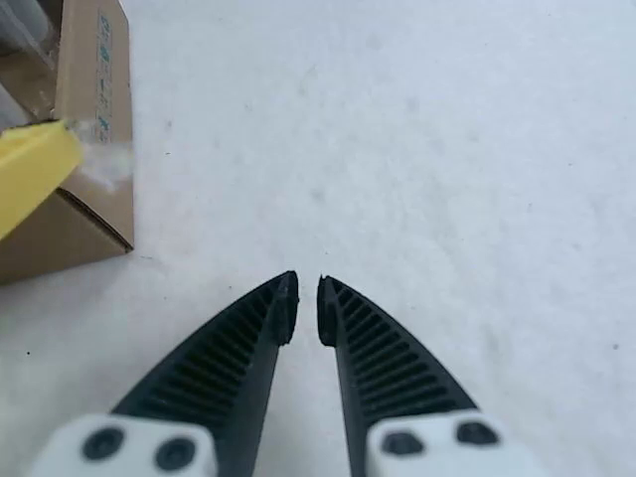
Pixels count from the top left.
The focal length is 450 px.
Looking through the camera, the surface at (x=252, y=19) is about 11.4 in away.
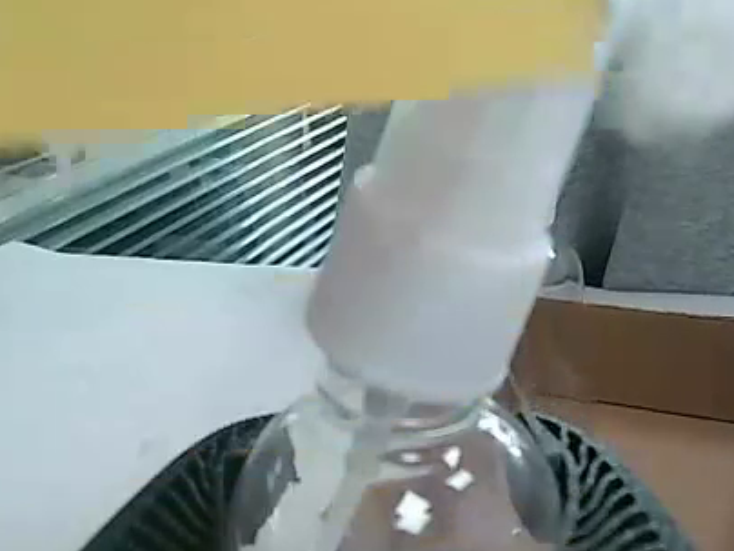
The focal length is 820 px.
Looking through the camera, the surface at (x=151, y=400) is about 20.1 in away.
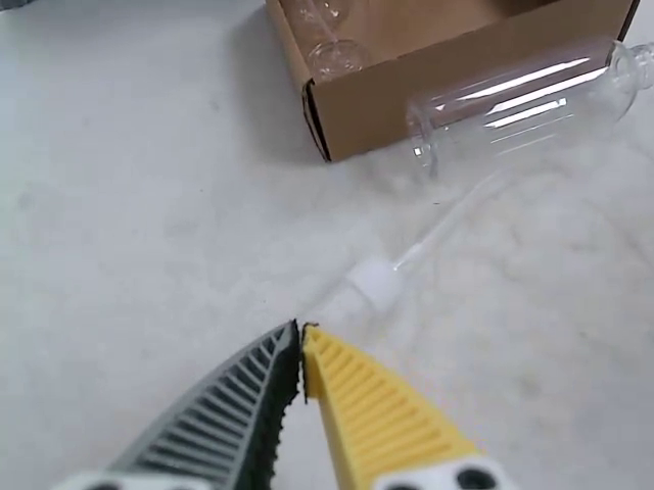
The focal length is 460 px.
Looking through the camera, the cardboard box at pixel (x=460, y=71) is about 8.5 in away.
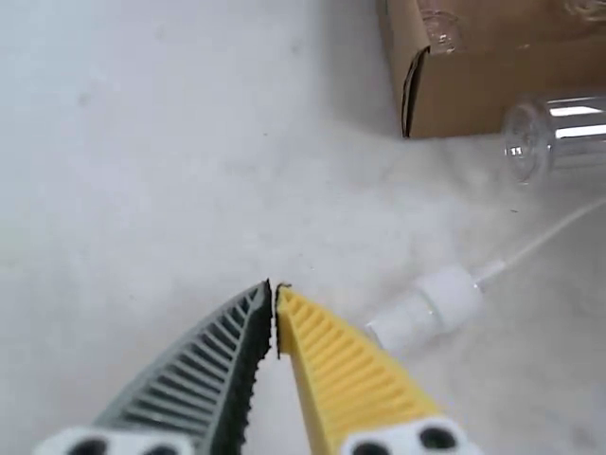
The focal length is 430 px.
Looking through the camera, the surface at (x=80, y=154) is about 9.5 in away.
